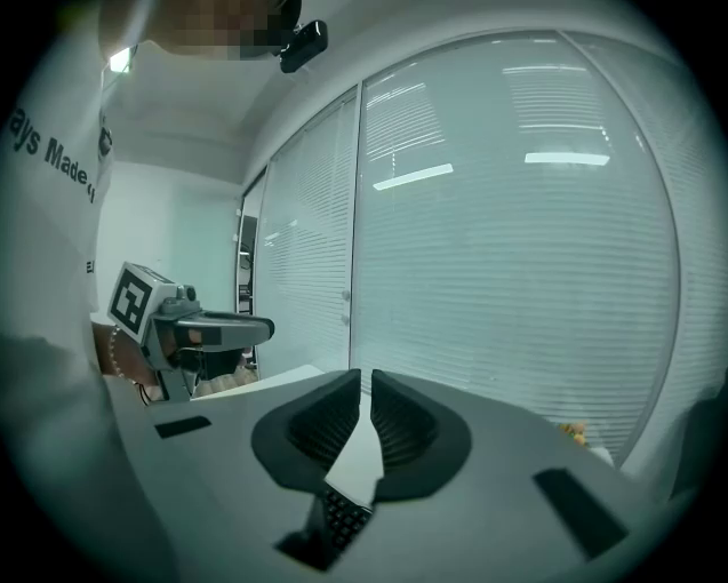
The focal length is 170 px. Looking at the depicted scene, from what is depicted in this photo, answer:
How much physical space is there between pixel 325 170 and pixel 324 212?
247 mm

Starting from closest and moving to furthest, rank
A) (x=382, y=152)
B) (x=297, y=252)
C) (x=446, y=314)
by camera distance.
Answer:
(x=446, y=314)
(x=382, y=152)
(x=297, y=252)

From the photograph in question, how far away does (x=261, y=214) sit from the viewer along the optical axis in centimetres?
128.3

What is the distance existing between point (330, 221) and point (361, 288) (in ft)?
1.169

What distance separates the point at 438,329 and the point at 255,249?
1478 mm

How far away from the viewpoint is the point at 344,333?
0.691 m

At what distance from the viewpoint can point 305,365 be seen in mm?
790

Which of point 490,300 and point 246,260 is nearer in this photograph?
point 490,300

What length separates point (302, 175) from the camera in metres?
0.913

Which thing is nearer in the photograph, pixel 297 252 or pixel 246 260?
pixel 297 252

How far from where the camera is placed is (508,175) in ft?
1.072

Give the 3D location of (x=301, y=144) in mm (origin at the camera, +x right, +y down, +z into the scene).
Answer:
(-445, -1038, 956)

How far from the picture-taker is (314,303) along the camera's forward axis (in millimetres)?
810

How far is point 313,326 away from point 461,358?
648 millimetres

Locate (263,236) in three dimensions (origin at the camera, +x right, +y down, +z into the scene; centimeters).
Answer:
(-80.1, -44.0, 122.4)

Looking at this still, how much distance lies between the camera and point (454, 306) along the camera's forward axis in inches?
17.72

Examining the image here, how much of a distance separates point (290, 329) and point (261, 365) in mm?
712

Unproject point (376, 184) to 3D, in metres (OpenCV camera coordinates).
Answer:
(0.048, -0.403, 0.587)

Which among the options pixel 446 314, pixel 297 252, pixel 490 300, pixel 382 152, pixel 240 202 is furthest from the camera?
pixel 240 202

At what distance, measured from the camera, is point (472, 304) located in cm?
41.9

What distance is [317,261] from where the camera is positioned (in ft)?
2.623

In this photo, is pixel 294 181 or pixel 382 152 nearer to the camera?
pixel 382 152

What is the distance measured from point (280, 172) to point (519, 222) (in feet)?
4.956
